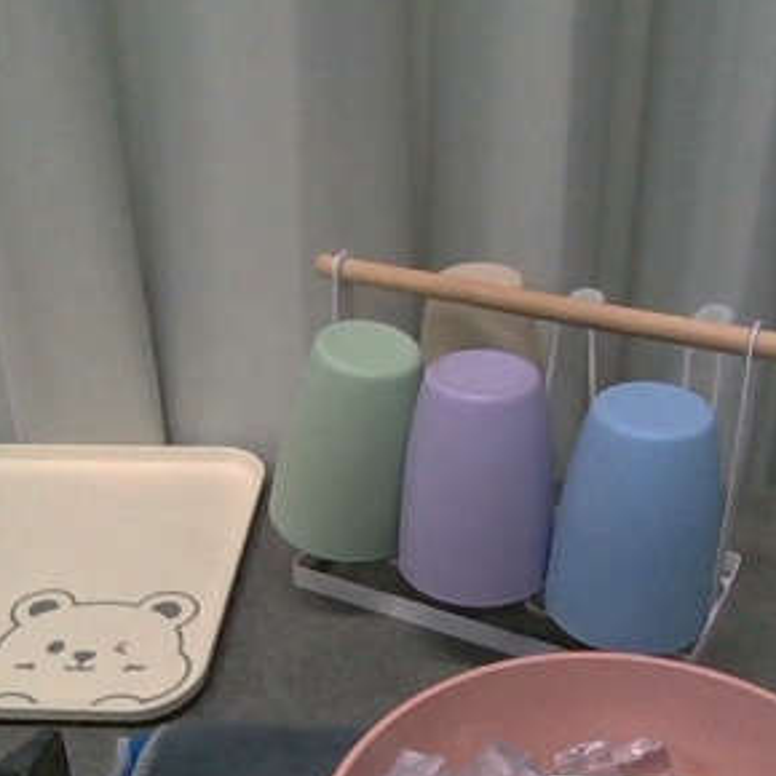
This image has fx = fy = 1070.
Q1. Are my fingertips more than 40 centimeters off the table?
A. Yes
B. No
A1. B. No

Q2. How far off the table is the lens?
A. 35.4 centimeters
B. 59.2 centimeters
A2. A. 35.4 centimeters

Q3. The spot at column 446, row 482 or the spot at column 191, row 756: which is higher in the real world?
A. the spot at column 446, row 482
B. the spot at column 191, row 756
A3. A. the spot at column 446, row 482

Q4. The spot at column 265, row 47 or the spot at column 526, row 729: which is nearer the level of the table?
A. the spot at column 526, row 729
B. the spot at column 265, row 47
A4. A. the spot at column 526, row 729

